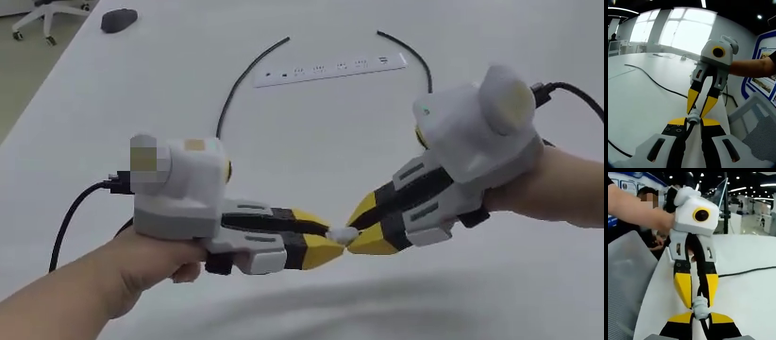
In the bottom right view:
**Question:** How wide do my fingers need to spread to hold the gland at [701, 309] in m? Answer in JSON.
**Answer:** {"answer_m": 0.019}

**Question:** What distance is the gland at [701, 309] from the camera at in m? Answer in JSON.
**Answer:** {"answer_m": 0.108}

